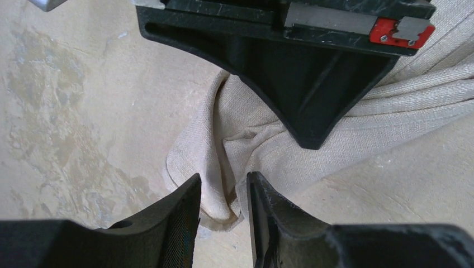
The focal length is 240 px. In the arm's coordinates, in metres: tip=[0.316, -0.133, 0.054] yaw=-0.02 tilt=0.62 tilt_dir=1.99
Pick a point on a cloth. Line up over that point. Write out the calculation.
Cloth: pixel (236, 142)
Going straight down, the gripper lands at: (239, 162)
Error right in the picture ≈ -0.002 m
Error up in the picture ≈ 0.015 m
Picture right, in the arm's axes = (cos(yaw), sin(yaw)) = (cos(-0.02), sin(-0.02)) = (1.000, -0.020)
Picture up, in the arm's axes = (-sin(yaw), cos(yaw)) = (0.020, 1.000)
Move = error right × picture right + error up × picture up = -0.002 × (1.000, -0.020) + 0.015 × (0.020, 1.000) = (-0.002, 0.015) m
Goal = tip + move = (0.316, -0.133) + (-0.002, 0.015) = (0.314, -0.118) m
Length of the move = √((-0.002)² + 0.015²) = 0.015 m
Lined up before moving (within 0.02 m)? 0.015 < 0.02, so yes
